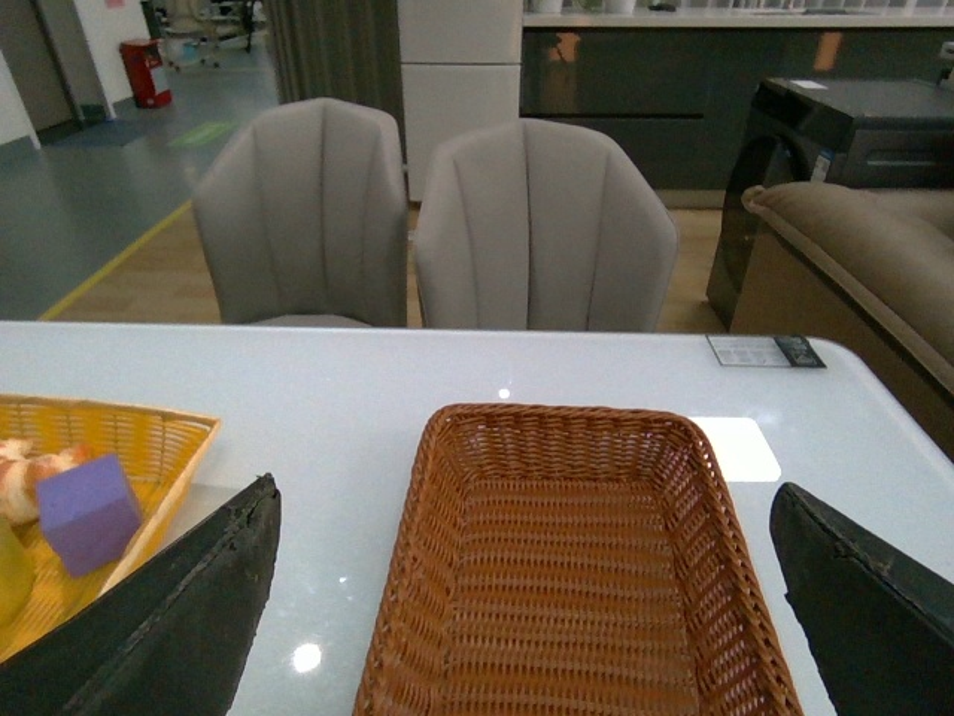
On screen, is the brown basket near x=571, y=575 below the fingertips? yes
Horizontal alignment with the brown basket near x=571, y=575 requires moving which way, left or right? right
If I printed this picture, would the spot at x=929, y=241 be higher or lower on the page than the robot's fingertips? higher
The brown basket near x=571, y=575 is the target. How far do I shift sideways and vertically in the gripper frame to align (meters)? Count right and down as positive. (0.066, 0.310)
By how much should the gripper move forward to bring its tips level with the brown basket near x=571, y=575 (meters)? 0.248
